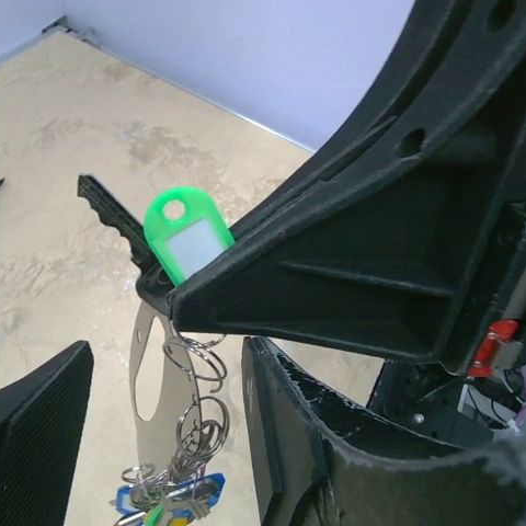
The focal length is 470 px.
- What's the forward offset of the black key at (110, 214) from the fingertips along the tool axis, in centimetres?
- Looking down the gripper's axis, the fingertips are behind the black key at (110, 214) by 1.9 centimetres.
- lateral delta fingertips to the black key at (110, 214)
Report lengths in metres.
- Compared with the fingertips, the black key at (110, 214) sits off to the side by 0.017 metres left.
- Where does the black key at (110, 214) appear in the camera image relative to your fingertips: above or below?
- In the camera image, the black key at (110, 214) is above the fingertips.
